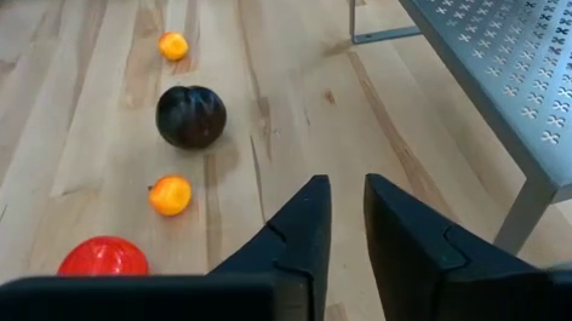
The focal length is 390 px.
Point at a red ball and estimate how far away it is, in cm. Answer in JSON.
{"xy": [106, 257], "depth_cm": 24.7}
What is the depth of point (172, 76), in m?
0.445
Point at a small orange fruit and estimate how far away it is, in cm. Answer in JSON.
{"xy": [170, 191], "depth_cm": 30.2}
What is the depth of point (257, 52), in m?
0.467
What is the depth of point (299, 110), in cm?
39.3
